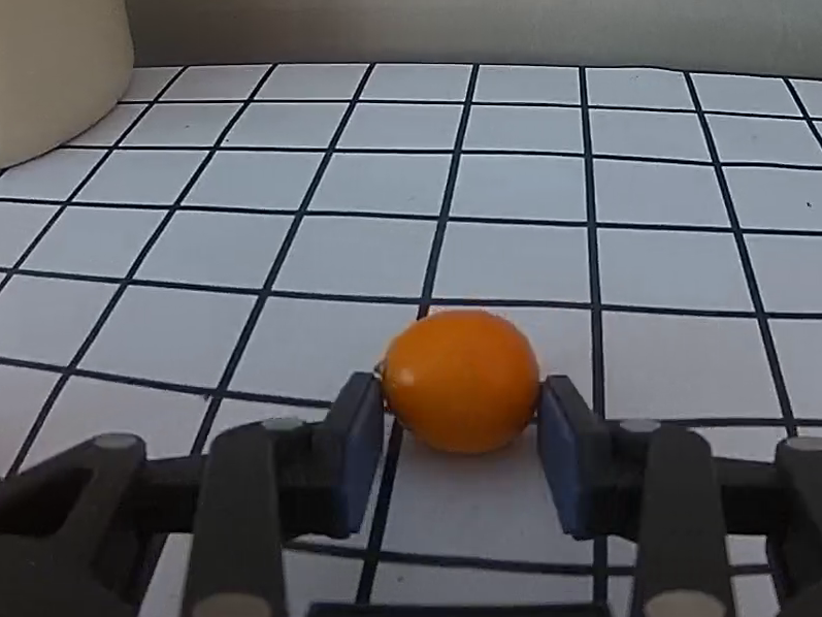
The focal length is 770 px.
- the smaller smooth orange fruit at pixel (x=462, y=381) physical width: 28 mm
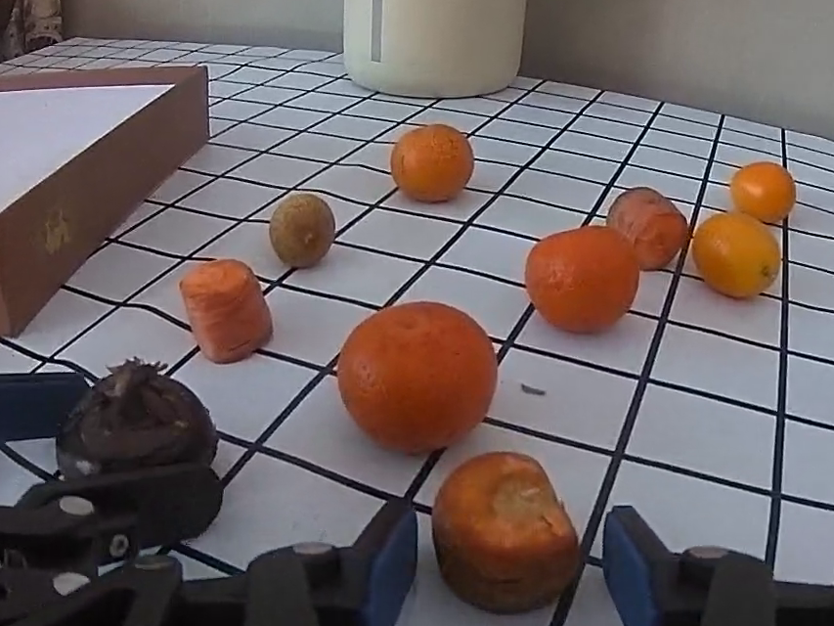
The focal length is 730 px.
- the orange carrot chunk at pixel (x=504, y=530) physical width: 30 mm
